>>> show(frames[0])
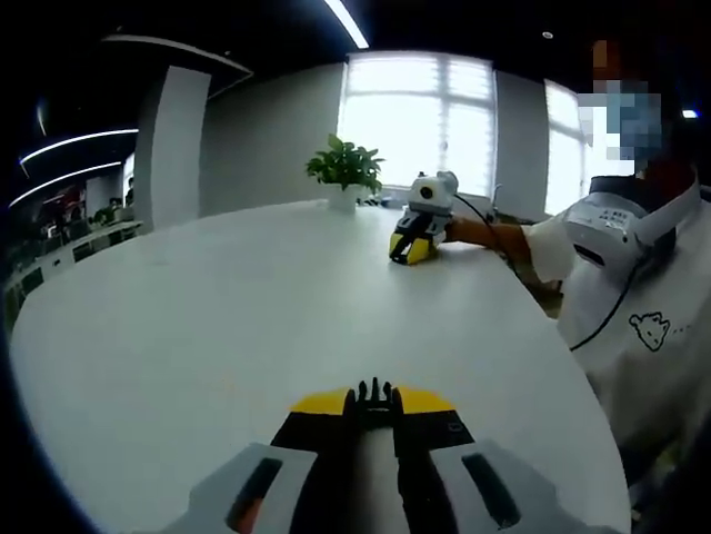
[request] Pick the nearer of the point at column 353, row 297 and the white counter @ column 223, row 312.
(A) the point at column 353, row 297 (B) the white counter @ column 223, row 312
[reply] B
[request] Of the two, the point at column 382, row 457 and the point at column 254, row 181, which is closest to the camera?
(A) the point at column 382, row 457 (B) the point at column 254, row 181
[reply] A
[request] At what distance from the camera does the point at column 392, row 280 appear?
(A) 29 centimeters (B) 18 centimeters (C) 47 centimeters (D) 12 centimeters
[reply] A
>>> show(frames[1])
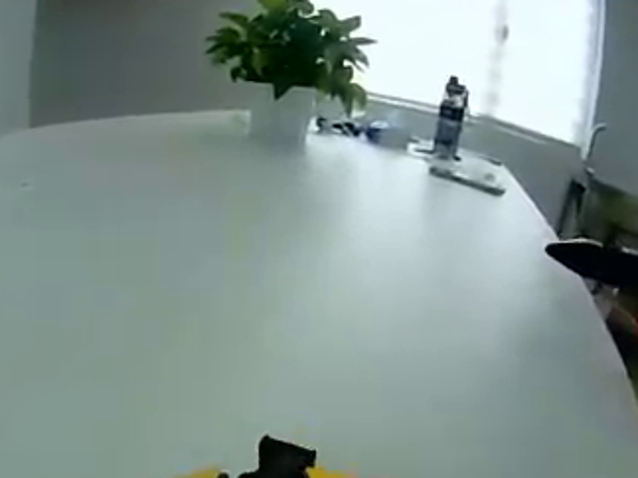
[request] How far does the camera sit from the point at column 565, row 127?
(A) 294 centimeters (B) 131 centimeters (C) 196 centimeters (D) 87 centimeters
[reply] C
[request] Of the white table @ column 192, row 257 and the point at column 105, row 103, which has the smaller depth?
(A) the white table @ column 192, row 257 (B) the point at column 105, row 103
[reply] A
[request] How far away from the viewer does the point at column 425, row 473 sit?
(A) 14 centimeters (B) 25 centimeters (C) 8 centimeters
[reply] A
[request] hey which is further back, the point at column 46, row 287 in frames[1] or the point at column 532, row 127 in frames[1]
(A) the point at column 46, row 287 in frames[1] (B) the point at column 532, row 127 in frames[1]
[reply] B
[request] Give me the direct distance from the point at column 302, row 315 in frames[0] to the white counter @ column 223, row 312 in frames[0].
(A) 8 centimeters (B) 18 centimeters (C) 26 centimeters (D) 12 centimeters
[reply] A
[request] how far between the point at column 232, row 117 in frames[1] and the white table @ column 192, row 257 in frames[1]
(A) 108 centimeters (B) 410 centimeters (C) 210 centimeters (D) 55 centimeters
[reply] A
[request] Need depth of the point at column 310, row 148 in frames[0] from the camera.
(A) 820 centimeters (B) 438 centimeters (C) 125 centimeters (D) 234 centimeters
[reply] D
